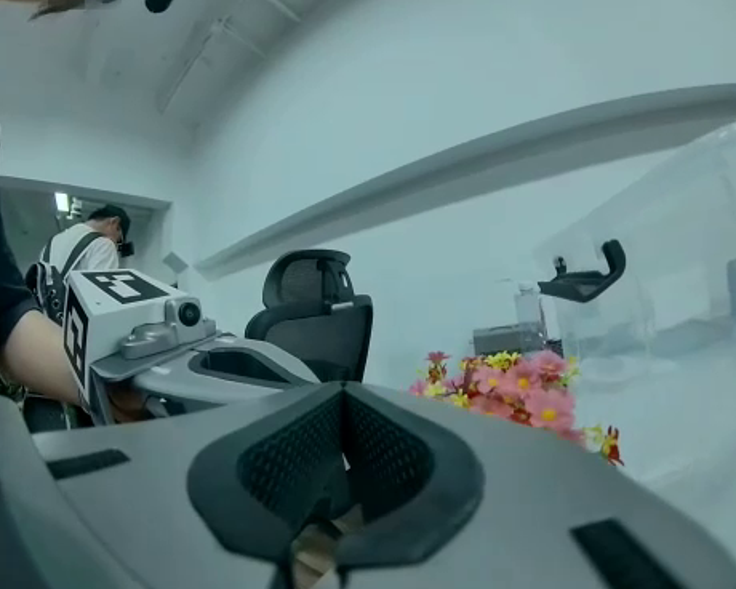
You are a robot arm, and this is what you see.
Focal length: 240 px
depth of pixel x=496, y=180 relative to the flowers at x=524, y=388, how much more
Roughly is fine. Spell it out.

Sixty-nine centimetres.

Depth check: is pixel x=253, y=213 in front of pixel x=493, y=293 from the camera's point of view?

No.

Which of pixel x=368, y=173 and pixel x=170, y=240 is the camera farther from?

Pixel x=170, y=240.

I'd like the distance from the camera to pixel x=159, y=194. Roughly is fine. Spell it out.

One hundred seventy-three centimetres.

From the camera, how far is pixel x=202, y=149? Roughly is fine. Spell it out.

One hundred eighty-four centimetres.

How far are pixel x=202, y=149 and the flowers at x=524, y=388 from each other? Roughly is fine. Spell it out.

Two hundred eighty-seven centimetres.

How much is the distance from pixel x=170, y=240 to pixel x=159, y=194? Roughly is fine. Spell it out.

Forty-nine centimetres.

